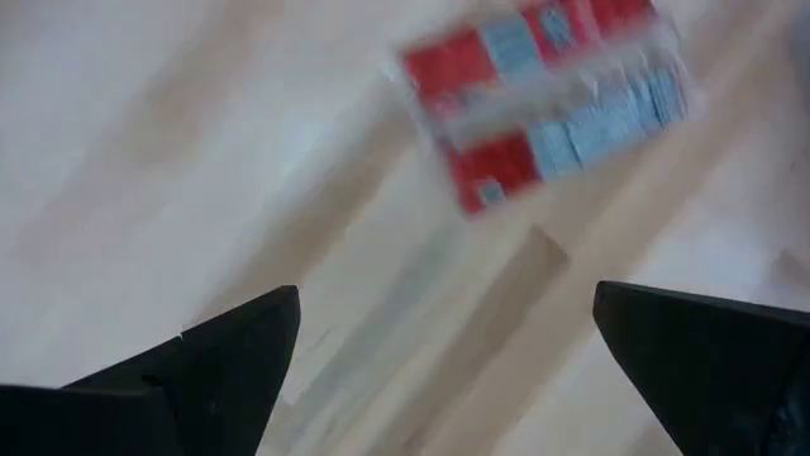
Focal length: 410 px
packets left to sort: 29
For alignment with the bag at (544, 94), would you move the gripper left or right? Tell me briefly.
It's right for the bag at (544, 94).

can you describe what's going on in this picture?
a gripper with two dark fingers is over a pale, wood-look surface. a blurry red and light blue packet with a shiny clear-looking strip lies near the top, and nothing is between the fingers.

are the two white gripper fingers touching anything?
the gripper fingers are actually black, and they don't seem to be touching anything.

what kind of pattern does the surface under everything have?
it has diagonal plank-like stripes in cream, tan and grayish tones.

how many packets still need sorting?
there are 29 packets left to sort.

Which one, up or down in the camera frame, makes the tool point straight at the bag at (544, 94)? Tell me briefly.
Camera frame says up.

